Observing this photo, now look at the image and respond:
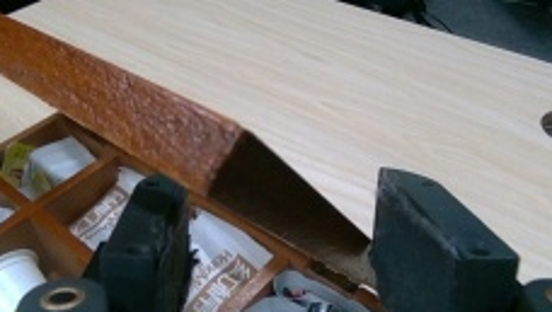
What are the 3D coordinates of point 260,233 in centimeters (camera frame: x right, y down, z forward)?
(-0.8, 3.8, 25.5)

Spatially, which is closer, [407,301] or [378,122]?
[407,301]

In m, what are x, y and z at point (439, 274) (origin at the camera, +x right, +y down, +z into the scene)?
(0.023, 0.017, 0.076)

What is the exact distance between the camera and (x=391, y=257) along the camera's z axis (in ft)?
0.303

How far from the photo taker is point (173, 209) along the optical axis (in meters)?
0.083

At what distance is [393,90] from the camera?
0.449m

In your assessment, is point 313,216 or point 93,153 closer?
point 313,216

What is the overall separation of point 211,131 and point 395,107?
0.384 meters

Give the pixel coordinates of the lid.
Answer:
(90,88)

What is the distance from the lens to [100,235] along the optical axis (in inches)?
11.00

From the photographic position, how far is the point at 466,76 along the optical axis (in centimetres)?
46.5

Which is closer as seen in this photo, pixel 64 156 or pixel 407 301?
pixel 407 301

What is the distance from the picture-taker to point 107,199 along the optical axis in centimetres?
29.9

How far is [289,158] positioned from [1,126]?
9.30 inches

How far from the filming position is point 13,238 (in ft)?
0.868

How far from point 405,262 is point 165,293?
39mm

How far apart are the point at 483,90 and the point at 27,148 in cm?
35.3

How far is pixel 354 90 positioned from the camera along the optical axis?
44.7 centimetres
